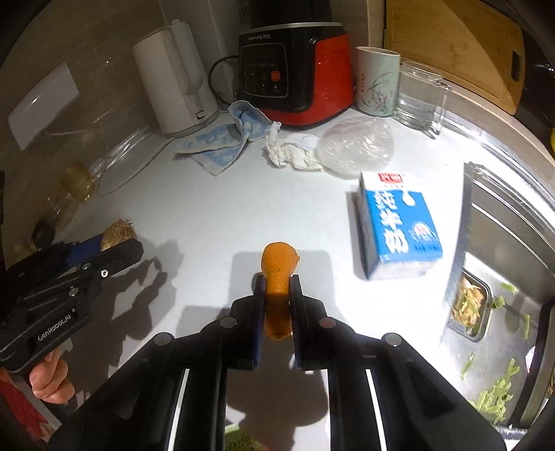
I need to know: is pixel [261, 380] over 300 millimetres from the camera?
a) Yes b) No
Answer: b) No
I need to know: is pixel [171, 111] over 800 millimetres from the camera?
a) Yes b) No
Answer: b) No
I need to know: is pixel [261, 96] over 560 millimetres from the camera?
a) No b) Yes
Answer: a) No
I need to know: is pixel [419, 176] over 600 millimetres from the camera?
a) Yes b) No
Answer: b) No
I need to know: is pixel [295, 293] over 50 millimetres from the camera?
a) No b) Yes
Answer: b) Yes
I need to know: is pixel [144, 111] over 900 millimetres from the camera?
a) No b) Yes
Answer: a) No
